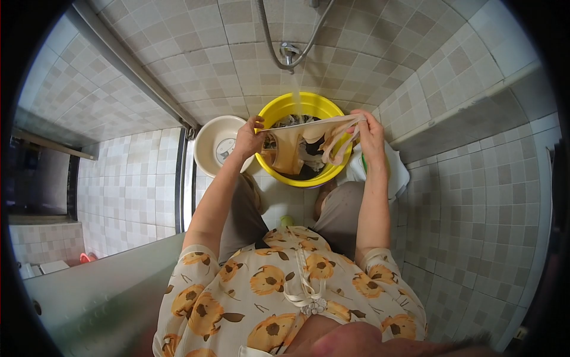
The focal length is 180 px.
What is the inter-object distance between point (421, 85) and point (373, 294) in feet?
2.029

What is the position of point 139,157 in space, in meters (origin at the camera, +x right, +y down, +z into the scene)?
(-0.949, -0.177, 0.878)

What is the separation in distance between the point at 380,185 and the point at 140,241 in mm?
1277

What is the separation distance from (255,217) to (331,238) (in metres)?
0.235

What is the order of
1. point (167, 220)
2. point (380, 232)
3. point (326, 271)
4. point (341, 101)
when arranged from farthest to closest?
point (167, 220) > point (341, 101) > point (380, 232) > point (326, 271)

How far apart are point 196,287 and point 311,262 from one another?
208mm

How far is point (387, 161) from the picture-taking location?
606mm

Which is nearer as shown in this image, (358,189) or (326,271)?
(326,271)

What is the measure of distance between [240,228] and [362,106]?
2.395ft

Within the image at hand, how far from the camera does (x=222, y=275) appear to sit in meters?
0.275

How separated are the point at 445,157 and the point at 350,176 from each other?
57.2 centimetres

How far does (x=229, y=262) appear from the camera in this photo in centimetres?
32.7

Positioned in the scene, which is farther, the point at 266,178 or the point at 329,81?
the point at 266,178

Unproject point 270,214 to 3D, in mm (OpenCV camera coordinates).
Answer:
(-85, 150, 925)

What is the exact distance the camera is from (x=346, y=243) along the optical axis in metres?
0.472

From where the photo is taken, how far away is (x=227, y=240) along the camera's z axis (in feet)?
1.597

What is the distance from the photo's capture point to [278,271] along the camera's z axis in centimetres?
30.2

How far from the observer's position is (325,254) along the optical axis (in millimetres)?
353

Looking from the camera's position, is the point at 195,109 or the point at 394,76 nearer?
the point at 394,76

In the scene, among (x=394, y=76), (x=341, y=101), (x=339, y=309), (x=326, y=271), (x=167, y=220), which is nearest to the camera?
(x=339, y=309)

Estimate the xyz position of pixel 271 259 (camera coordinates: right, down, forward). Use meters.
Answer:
(-0.031, 0.141, 0.331)

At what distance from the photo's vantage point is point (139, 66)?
355mm

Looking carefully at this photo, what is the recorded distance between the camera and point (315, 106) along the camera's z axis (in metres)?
0.712
